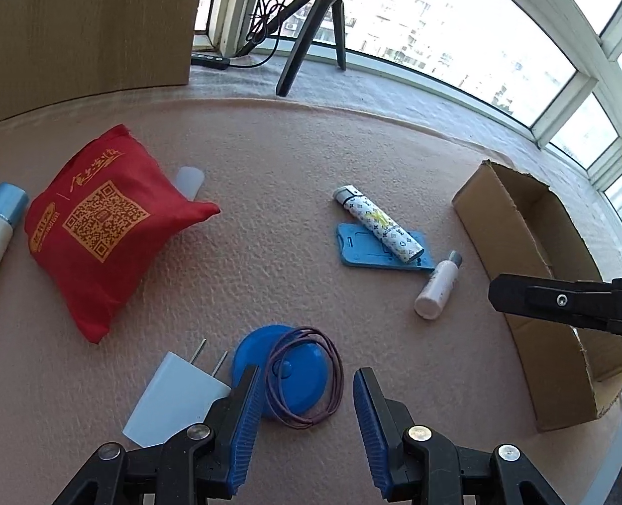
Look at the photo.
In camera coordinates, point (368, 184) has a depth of 27.5 centimetres.
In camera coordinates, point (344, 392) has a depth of 16.1 centimetres.
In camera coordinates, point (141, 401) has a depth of 10.9 centimetres.
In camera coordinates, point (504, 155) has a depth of 47.7 centimetres.
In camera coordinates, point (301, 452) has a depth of 13.4 centimetres.
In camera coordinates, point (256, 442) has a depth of 13.1 centimetres.
